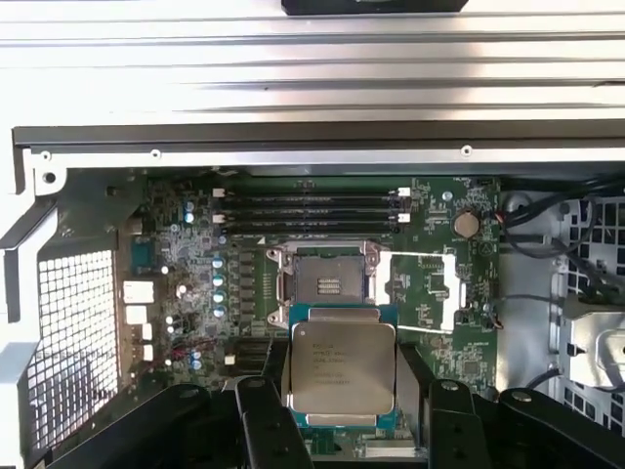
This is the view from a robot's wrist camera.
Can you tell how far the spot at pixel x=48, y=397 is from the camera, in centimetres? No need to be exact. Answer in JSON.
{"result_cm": 22}

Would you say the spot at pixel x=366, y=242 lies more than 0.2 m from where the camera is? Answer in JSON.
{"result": true}

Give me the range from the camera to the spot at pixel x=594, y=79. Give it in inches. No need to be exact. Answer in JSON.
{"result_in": 7}

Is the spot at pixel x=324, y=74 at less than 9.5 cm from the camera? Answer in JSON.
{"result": false}

